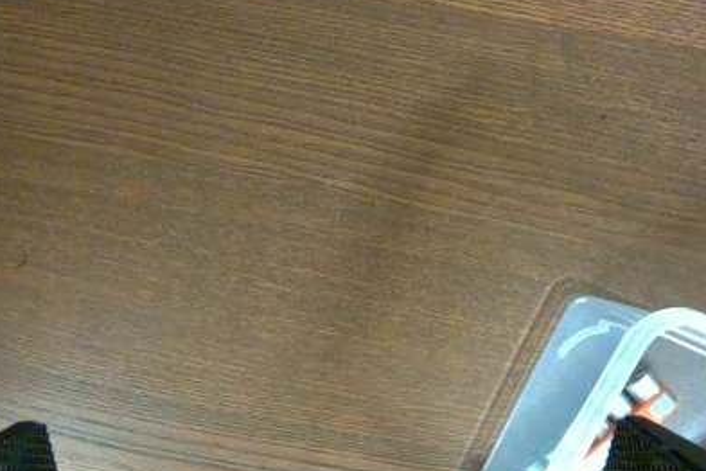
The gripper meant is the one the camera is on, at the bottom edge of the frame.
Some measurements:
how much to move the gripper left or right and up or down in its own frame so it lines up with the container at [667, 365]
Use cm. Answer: 17.6 cm right, 12.0 cm down.
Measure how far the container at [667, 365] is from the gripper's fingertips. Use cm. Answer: 27.7 cm.
